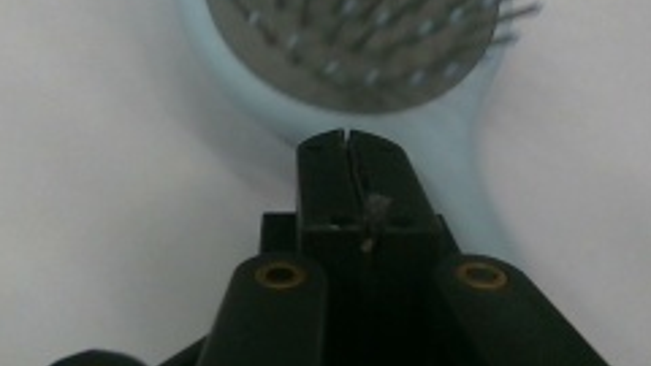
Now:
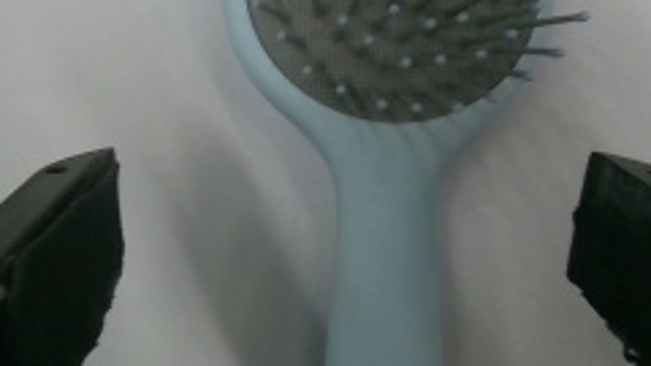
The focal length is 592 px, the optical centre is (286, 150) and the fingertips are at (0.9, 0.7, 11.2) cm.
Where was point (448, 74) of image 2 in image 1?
[447, 41]
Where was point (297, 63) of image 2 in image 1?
[297, 78]
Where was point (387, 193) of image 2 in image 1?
[437, 178]
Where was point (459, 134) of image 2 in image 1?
[473, 97]
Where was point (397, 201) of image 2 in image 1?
[446, 182]
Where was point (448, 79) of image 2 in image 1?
[448, 47]
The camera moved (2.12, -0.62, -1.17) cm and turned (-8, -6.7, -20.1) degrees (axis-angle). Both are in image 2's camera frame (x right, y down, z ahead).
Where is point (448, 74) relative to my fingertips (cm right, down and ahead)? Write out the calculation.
Match in image 1: (447, 41)
Lens distortion: small
Corrected for the turn = (447, 41) rotated by (8, 6.7, 20.1) degrees = (574, 28)
Parallax in x = 574 − 448 = 126 px
Pixels from centre = 574 − 286 = 288 px
Depth = (focal length × move right − pixels from centre × move ahead) ÷ parallax = (592 × 2.12 − 288 × (-1.17)) ÷ 126 = (1255.04 − (-336.96)) ÷ 126 = 1592 ÷ 126 = 12.6 cm
Right of the camera = (x − centre x) × depth ÷ focal length = (448 − 286) × 12.6 ÷ 592 = 3.4 cm
Down from the camera = (y − centre y) × depth ÷ focal length = (74 − 150) × 12.6 ÷ 592 = -1.6 cm
From the fingertips = (right, down, depth) − fingertips = (3.4, -1.6, 12.6) − (0.9, 0.7, 11.2) = (2.5, -2.3, 1.4) cm
Would the fingertips close on that exact spot? no
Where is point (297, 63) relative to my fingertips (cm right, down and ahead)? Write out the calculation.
Match in image 1: (297, 78)
Lens distortion: small
Corrected for the turn = (297, 78) rotated by (8, 6.7, 20.1) degrees = (406, 13)
Parallax in x = 406 − 297 = 109 px
Pixels from centre = 406 − 286 = 120 px
Depth = (focal length × move right − pixels from centre × move ahead) ÷ parallax = (592 × 2.12 − 120 × (-1.17)) ÷ 109 = (1255.04 − (-140.4)) ÷ 109 = 1395.44 ÷ 109 = 12.8 cm
Right of the camera = (x − centre x) × depth ÷ focal length = (297 − 286) × 12.8 ÷ 592 = 0.2 cm
Down from the camera = (y − centre y) × depth ÷ focal length = (63 − 150) × 12.8 ÷ 592 = -1.9 cm
From the fingertips = (right, down, depth) − fingertips = (0.2, -1.9, 12.8) − (0.9, 0.7, 11.2) = (-0.7, -2.6, 1.6) cm
Would the fingertips close on that exact spot? no
